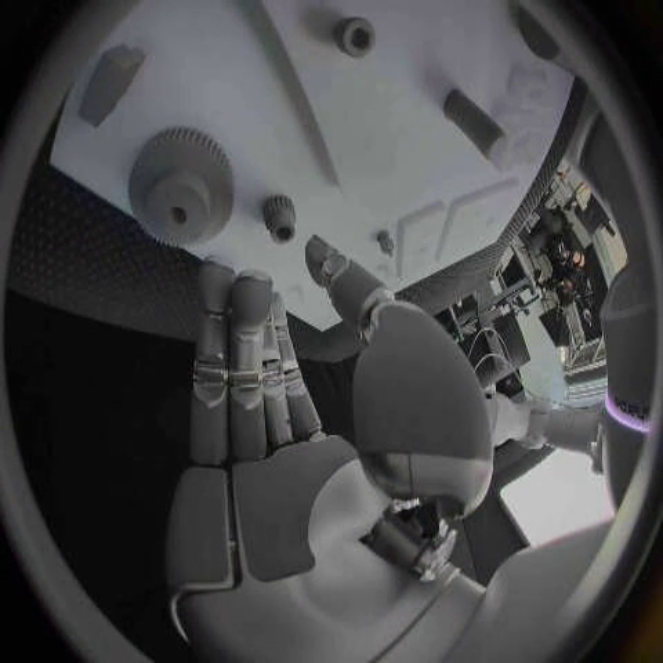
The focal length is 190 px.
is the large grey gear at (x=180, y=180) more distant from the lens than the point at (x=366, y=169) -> no
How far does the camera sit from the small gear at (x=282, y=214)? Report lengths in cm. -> around 10.4 centimeters
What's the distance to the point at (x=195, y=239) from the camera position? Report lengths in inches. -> around 3.4 inches
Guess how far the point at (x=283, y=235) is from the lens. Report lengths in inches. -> around 4.5 inches
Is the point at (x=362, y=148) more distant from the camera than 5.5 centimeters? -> yes
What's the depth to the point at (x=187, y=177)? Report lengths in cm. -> around 6.1 centimeters
